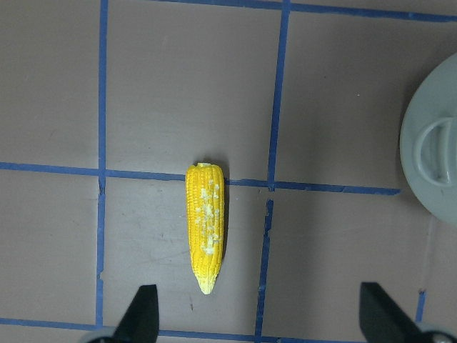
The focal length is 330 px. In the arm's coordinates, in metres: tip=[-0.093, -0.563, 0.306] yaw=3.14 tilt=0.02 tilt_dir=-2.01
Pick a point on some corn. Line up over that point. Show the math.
Corn: pixel (203, 178)
Going straight down, the gripper lands at: (238, 193)
Error right in the picture ~ -0.045 m
Error up in the picture ~ 0.027 m
Picture right, in the arm's axes = (cos(yaw), sin(yaw)) = (cos(3.14), sin(3.14)) = (-1.000, 0.002)
Picture up, in the arm's axes = (-sin(yaw), cos(yaw)) = (-0.002, -1.000)
Move = error right * picture right + error up * picture up = -0.045 * (-1.000, 0.002) + 0.027 * (-0.002, -1.000) = (0.045, -0.027) m
Goal = tip + move = (-0.093, -0.563) + (0.045, -0.027) = (-0.048, -0.590) m
Distance to move = sqrt(0.045**2 + (-0.027)**2) = 0.052 m
Lined up before the move (within 0.02 m)? 0.052 >= 0.02, so no
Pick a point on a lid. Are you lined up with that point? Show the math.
Lid: pixel (429, 128)
Going straight down, the gripper lands at: (238, 193)
Error right in the picture ~ 0.194 m
Error up in the picture ~ 0.081 m
Picture right, in the arm's axes = (cos(yaw), sin(yaw)) = (cos(3.14), sin(3.14)) = (-1.000, 0.002)
Picture up, in the arm's axes = (-sin(yaw), cos(yaw)) = (-0.002, -1.000)
Move = error right * picture right + error up * picture up = 0.194 * (-1.000, 0.002) + 0.081 * (-0.002, -1.000) = (-0.194, -0.081) m
Goal = tip + move = (-0.093, -0.563) + (-0.194, -0.081) = (-0.287, -0.644) m
Distance to move = sqrt((-0.194)**2 + (-0.081)**2) = 0.210 m
Lined up (within 0.02 m)? 0.210 >= 0.02, so no
